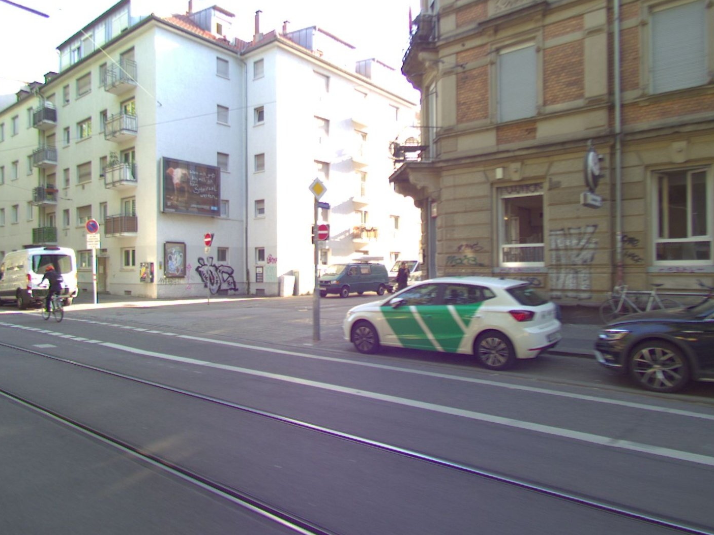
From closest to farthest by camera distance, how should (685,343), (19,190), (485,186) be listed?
(685,343), (485,186), (19,190)

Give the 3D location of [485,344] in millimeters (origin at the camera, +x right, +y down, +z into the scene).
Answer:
(2078, 1218, 8441)

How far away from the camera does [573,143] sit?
13239mm

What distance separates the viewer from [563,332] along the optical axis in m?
8.89

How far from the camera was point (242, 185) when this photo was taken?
30.4 m

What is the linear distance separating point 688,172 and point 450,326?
8.13 meters

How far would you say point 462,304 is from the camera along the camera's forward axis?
8883 mm

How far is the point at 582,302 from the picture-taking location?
13.3 meters

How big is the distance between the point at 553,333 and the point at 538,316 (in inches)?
20.0

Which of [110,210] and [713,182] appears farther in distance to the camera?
[110,210]

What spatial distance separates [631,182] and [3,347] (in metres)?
14.5

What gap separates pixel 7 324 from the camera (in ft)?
47.3

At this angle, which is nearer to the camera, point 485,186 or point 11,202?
point 485,186

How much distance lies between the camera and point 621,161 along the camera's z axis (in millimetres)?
12811

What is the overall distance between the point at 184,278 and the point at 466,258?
17.3m

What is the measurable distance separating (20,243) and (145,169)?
18138 millimetres

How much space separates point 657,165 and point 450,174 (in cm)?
522

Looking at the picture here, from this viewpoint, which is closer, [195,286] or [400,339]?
[400,339]

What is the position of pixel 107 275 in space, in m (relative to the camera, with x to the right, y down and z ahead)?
(-15.18, 0.47, 29.80)

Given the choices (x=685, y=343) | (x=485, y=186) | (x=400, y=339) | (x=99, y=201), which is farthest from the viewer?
(x=99, y=201)

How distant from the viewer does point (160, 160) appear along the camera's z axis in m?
25.7

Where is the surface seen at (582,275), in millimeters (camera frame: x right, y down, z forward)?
(5688, 193, 13310)

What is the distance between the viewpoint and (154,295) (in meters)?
25.8
